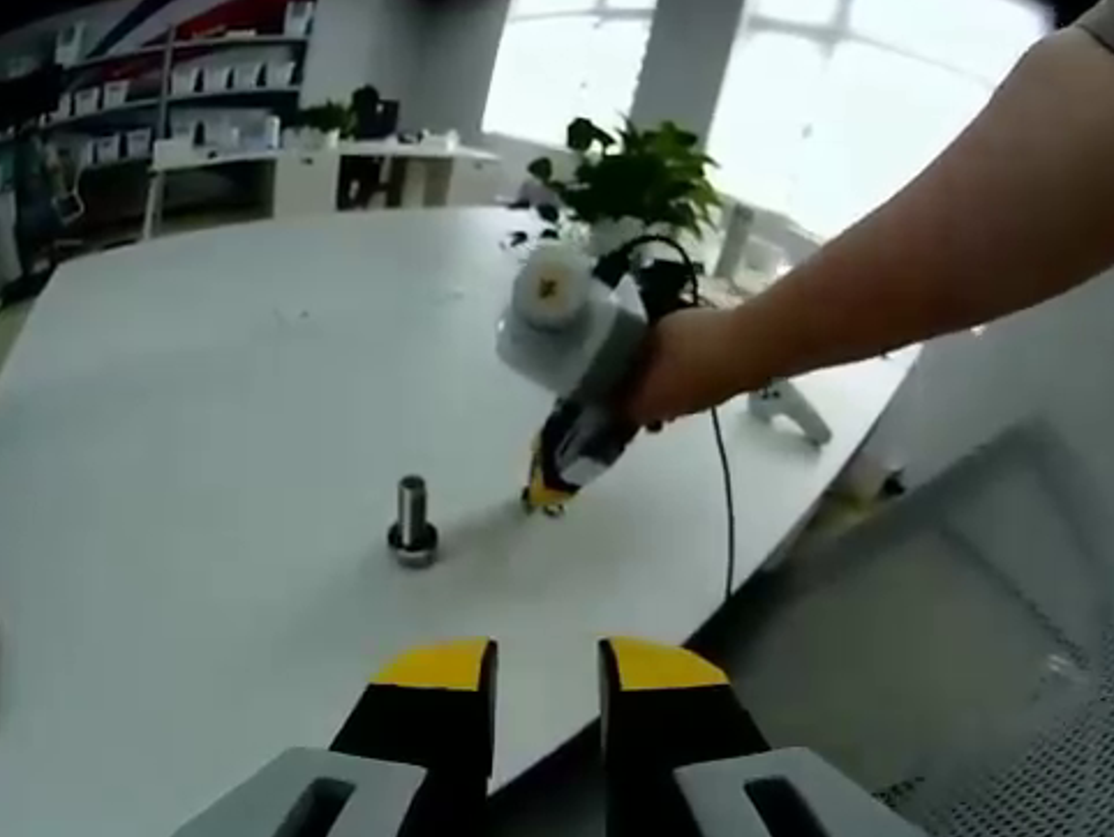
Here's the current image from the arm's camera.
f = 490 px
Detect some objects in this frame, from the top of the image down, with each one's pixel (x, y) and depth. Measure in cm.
- green potted plant: [322, 123]; 268.2 cm
- green potted plant: [632, 181]; 93.0 cm
- white desk: [303, 181]; 249.3 cm
- white game controller: [782, 396]; 59.4 cm
- metal bolt: [412, 537]; 31.5 cm

